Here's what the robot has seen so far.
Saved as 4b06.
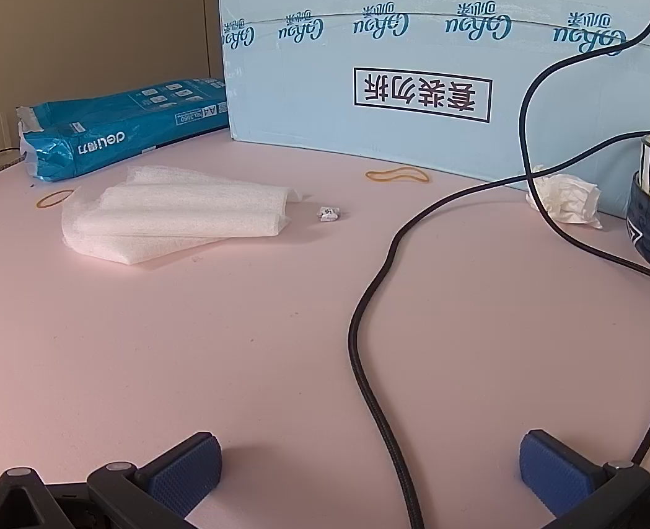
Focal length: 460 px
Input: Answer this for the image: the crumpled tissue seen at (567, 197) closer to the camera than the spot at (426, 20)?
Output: yes
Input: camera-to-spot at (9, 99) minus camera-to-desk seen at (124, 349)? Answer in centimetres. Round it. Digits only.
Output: 108
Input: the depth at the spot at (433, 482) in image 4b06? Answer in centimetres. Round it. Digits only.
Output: 13
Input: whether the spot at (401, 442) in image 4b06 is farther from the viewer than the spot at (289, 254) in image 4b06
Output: no
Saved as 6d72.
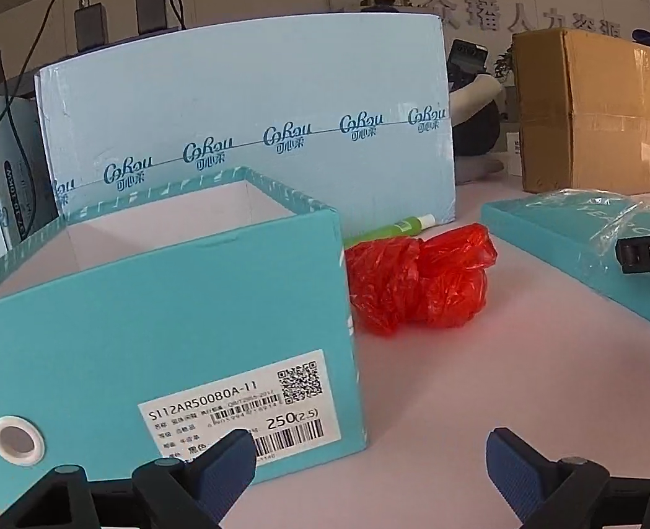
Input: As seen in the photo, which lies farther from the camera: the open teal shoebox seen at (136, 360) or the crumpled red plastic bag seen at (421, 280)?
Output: crumpled red plastic bag
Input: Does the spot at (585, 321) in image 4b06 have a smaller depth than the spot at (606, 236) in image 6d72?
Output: yes
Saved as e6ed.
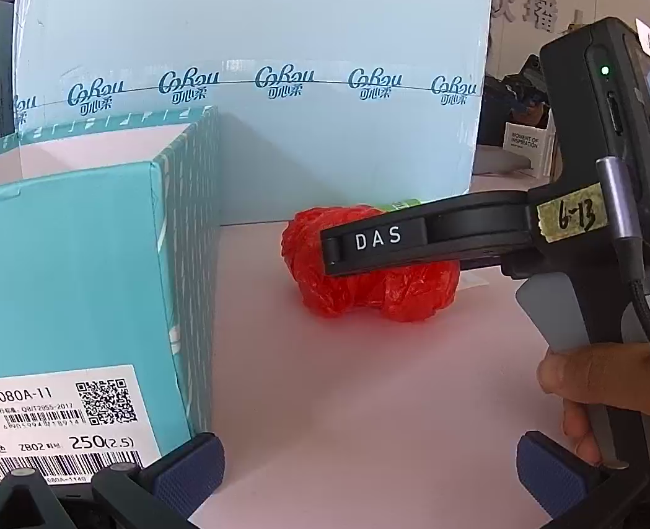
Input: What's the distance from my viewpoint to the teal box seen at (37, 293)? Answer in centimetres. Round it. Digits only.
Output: 11
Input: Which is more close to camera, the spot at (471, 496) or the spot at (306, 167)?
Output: spot at (471, 496)
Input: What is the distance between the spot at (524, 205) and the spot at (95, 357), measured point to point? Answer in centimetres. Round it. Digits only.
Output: 13
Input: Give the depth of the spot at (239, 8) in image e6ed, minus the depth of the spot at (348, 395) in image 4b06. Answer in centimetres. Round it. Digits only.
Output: 19
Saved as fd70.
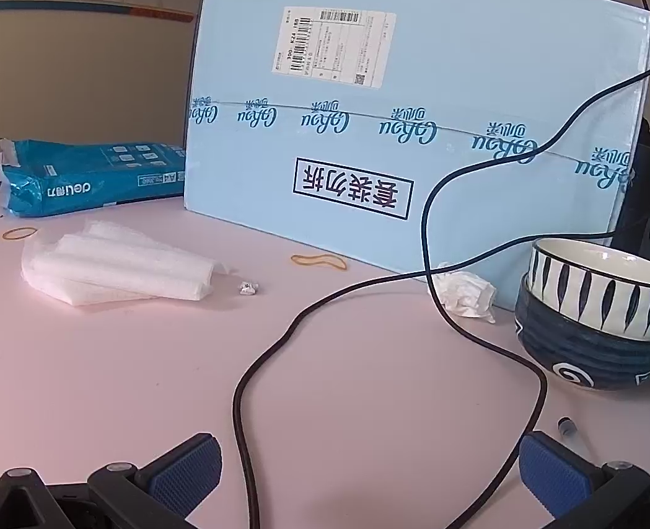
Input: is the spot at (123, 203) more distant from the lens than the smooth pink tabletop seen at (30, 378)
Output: yes
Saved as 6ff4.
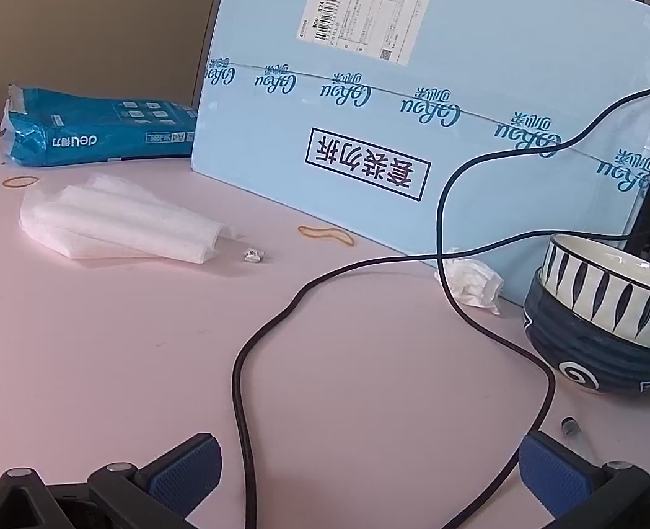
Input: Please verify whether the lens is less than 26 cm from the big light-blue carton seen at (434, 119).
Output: no
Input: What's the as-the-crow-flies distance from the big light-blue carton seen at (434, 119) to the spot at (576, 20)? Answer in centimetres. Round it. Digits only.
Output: 14
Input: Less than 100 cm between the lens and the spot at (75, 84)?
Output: no
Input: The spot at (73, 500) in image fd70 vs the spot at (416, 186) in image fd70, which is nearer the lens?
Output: spot at (73, 500) in image fd70
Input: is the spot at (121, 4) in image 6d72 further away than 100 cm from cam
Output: yes
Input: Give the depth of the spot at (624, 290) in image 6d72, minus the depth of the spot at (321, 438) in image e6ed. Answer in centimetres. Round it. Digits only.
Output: 12
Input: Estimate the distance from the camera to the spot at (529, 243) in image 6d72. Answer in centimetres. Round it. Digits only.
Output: 43
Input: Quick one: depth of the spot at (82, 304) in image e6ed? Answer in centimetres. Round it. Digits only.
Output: 11
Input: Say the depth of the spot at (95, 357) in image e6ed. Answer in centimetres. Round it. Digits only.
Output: 12
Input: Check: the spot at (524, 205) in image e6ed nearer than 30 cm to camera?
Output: yes
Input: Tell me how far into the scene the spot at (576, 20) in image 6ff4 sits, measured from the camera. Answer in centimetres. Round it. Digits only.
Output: 27
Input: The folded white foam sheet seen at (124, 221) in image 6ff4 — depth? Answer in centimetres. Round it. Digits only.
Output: 29
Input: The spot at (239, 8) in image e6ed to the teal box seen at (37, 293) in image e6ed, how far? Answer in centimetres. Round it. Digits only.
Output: 34
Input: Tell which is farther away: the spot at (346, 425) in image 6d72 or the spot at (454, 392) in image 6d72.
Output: spot at (454, 392) in image 6d72
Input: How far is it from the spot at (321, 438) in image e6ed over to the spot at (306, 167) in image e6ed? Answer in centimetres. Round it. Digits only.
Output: 30
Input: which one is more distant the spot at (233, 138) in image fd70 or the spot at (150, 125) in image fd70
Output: spot at (150, 125) in image fd70
